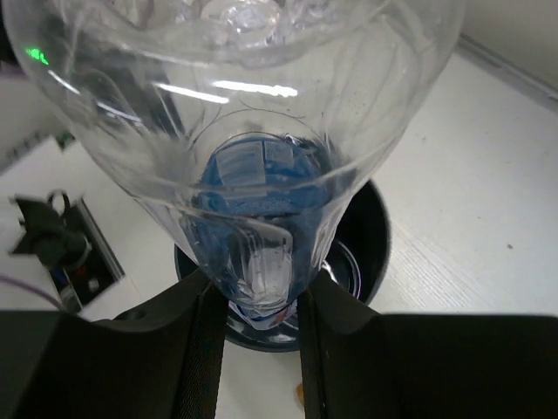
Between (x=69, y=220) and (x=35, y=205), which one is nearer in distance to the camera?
(x=35, y=205)

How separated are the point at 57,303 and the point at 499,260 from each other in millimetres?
716

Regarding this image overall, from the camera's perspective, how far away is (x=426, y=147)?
0.553 meters

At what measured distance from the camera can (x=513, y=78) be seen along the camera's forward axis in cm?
56.4

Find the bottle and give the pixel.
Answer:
(254, 131)

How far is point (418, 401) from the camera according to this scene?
2.9 cm

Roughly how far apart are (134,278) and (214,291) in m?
0.542

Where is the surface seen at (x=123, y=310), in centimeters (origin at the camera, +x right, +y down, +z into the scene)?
(-25.9, 15.8, 56.3)

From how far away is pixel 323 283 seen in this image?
0.100 m

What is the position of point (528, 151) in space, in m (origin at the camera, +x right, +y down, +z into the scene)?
(0.382, -0.097, 0.517)

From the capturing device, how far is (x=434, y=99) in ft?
1.904

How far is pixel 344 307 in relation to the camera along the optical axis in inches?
3.21

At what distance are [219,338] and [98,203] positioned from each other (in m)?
0.651

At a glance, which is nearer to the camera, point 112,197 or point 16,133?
point 112,197

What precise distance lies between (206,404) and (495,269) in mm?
500

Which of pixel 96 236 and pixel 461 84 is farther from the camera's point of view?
pixel 96 236

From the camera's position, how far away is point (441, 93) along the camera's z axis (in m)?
0.581

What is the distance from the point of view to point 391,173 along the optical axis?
551mm
